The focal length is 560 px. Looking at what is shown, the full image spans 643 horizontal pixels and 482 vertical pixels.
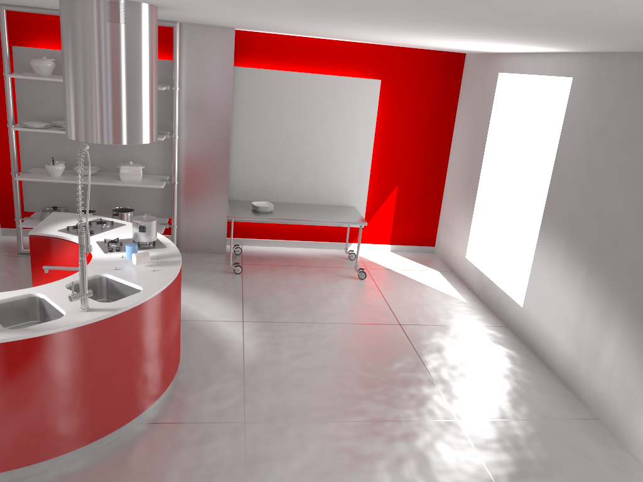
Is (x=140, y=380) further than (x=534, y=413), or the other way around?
(x=534, y=413)

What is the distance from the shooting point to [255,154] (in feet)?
21.5

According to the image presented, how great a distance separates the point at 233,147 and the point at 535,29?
4.13m

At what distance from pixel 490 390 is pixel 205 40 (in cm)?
454

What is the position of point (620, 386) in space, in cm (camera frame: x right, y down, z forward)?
(211, 102, 392)

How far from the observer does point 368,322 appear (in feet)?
17.5

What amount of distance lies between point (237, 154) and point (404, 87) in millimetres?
2215

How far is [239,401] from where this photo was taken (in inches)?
155

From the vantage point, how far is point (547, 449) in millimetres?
3734

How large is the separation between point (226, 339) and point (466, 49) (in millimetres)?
3834

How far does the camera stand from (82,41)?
368 centimetres

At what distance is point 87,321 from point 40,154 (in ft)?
13.0

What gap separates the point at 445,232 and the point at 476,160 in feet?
3.88

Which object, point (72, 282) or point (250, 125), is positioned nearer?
point (72, 282)

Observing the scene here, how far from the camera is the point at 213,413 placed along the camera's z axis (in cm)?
378

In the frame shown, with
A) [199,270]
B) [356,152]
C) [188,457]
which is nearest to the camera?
[188,457]

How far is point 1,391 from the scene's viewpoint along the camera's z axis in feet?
9.31

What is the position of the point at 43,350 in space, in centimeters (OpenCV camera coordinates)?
(-145, 57, 289)

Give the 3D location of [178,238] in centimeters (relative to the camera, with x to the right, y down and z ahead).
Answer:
(-172, -3, 667)

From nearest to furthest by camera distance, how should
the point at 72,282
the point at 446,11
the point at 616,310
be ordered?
the point at 446,11, the point at 72,282, the point at 616,310

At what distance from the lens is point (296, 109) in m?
6.46

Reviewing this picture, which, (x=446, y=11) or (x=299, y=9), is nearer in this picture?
(x=446, y=11)

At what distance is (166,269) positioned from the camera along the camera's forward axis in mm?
3828
